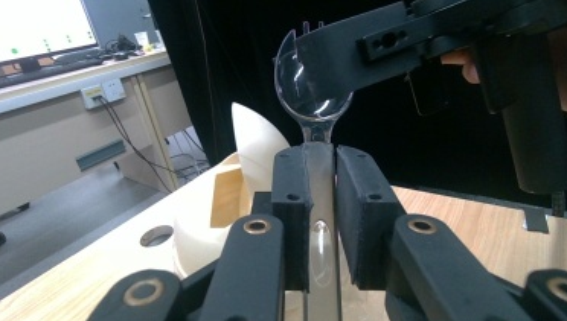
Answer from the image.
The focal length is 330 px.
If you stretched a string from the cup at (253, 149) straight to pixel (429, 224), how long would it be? 0.133 m
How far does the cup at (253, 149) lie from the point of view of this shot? 0.192 m
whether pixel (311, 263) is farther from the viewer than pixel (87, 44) no
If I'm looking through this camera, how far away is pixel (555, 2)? 0.118 m
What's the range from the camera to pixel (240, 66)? 1.468 m
